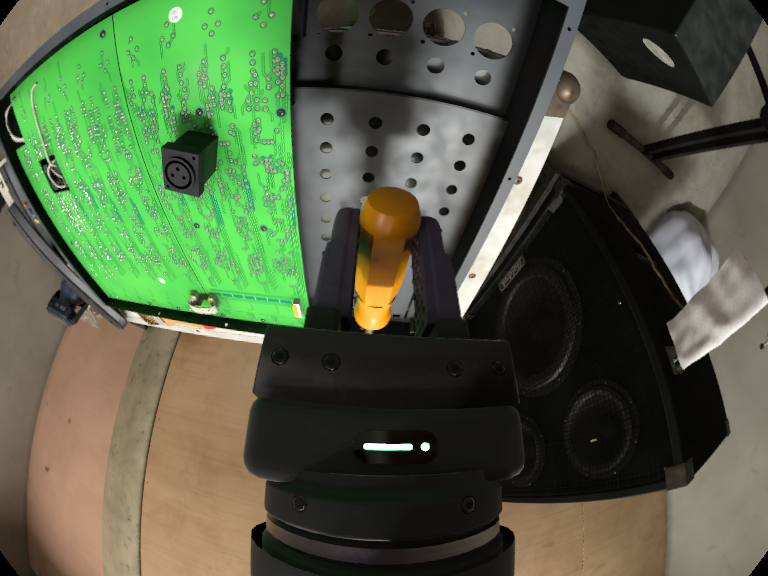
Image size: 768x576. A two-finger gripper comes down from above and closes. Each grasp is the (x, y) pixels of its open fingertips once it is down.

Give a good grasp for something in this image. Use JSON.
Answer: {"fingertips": [[192, 97], [202, 203]]}

